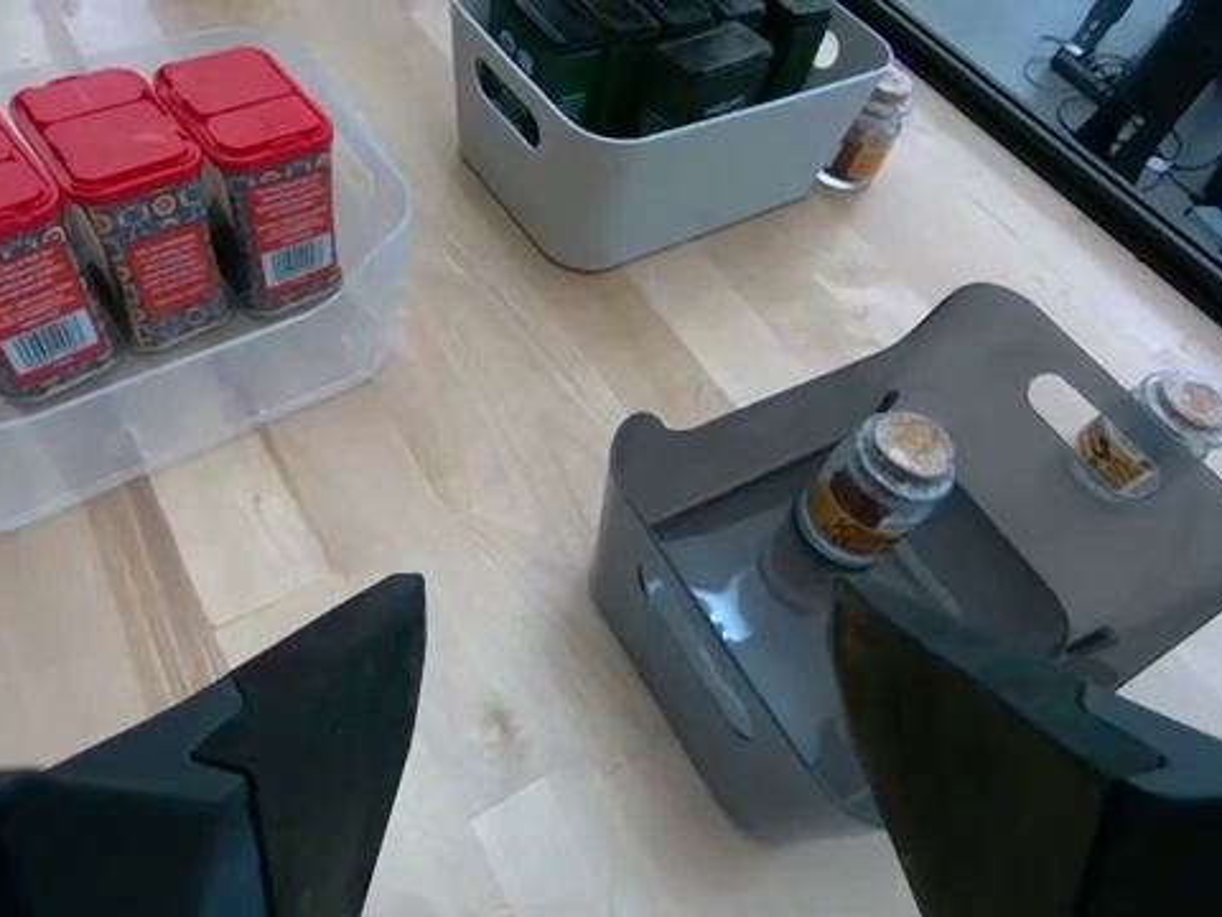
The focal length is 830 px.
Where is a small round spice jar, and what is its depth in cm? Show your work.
Location: (882, 487)
Opposite edges: (815, 548), (938, 426)
Apparent size = sqrt((938 - 815)**2 + (548 - 426)**2) = 173 px
True size ~ 6.5 cm
Depth = focal length * true size / apparent size = 830 * 6.5 / 173 = 31.2 cm
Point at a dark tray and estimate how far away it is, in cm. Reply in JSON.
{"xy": [1085, 576], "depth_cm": 32.1}
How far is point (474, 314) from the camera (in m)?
0.382
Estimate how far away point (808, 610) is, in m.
0.322
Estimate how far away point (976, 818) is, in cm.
7.5
